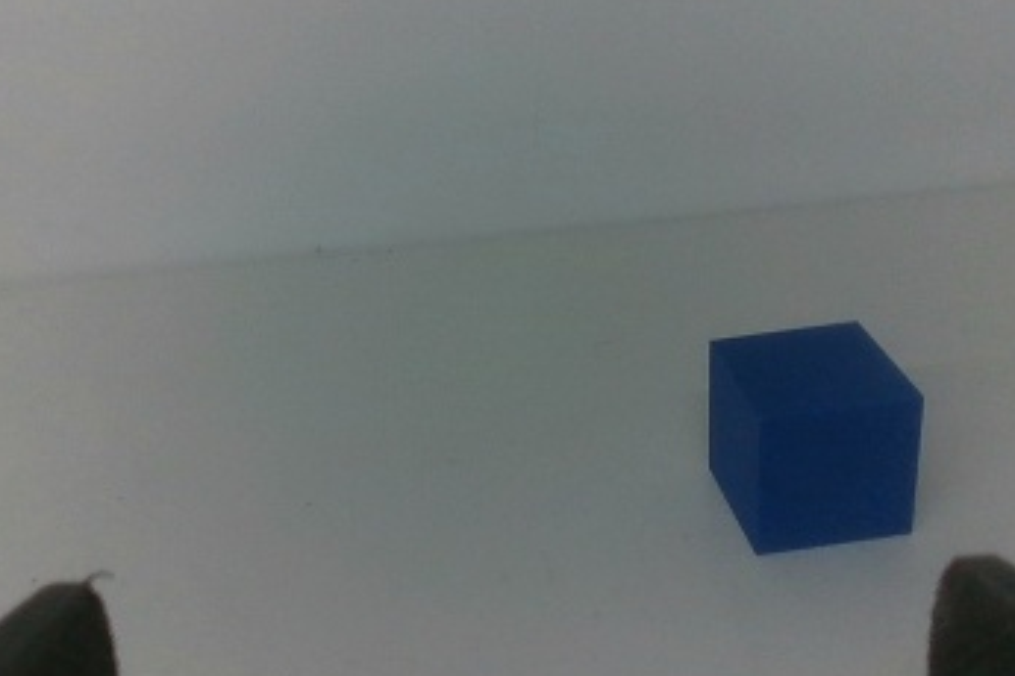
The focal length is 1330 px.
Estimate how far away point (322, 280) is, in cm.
60.9
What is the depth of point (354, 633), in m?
0.396
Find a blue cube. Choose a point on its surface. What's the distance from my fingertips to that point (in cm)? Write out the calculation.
Where the fingertips would meet: pixel (535, 652), depth: about 11.9 cm
Blue cube: pixel (816, 404), depth: about 39.0 cm
Forward = object depth - fingertip depth = 39.0 - 11.9 = 27.1 cm
Right of the fingertips: about 9.1 cm
Down from the fingertips: about -0.8 cm
Straight-line distance = sqrt(forward^2 + right^2 + down^2) = sqrt(27.1^2 + 9.1^2 + (-0.8)^2) = 28.6 cm
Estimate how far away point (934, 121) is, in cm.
63.1
